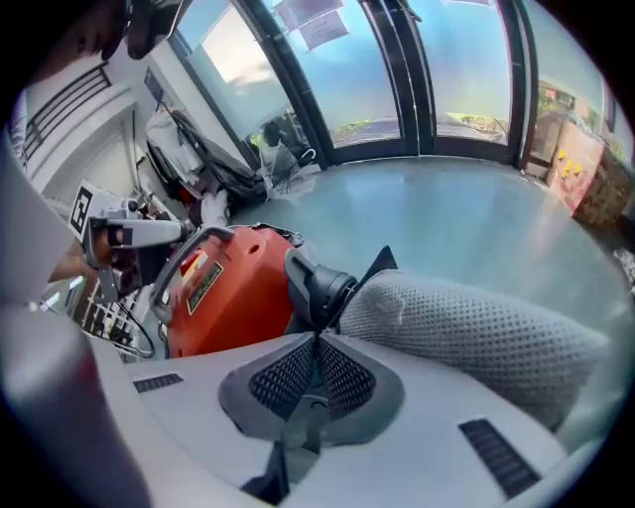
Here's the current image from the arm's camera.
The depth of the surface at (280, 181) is 1.25 m.
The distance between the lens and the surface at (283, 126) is 1.21 m.
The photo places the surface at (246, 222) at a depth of 1.27 m.
